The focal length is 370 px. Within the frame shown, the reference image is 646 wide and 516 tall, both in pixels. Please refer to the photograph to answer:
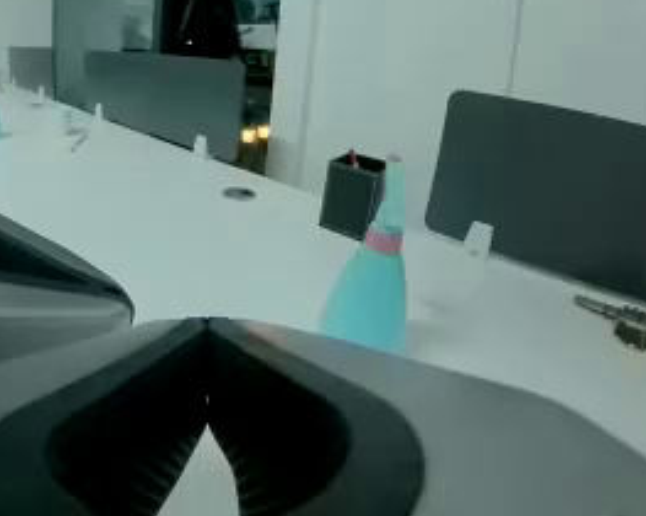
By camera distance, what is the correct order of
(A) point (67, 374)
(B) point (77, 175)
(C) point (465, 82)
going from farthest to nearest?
(C) point (465, 82), (B) point (77, 175), (A) point (67, 374)

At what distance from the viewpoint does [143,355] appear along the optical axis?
8.5cm

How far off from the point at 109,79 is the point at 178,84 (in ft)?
1.14

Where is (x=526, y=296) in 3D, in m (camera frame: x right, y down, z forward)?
(0.288, 0.065, 0.547)

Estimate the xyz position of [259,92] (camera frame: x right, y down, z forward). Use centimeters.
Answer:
(-21.4, -59.3, 124.3)

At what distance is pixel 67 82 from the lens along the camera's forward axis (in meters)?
1.73

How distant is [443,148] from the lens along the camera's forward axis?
578mm

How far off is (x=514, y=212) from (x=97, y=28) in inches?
81.01

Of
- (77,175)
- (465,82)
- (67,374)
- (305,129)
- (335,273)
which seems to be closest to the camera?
(67,374)

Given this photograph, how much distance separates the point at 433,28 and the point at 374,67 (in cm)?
15.7

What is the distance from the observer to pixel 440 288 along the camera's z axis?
1.775 feet

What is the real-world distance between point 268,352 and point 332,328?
268 mm

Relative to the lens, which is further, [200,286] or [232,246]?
[232,246]

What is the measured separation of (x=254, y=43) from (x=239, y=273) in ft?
4.09

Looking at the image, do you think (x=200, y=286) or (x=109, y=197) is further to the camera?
(x=109, y=197)

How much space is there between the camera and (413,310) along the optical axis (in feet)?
1.62

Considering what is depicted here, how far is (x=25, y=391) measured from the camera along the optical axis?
5.9 cm

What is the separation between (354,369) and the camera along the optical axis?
3.50 inches

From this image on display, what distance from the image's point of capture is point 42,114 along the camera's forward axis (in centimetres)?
96.1

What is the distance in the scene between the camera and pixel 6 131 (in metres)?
0.75

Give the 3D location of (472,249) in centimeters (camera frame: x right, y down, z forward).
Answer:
(23.7, -0.6, 61.7)

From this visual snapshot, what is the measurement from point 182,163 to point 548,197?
2.324ft

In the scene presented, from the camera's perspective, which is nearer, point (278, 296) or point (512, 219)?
point (278, 296)
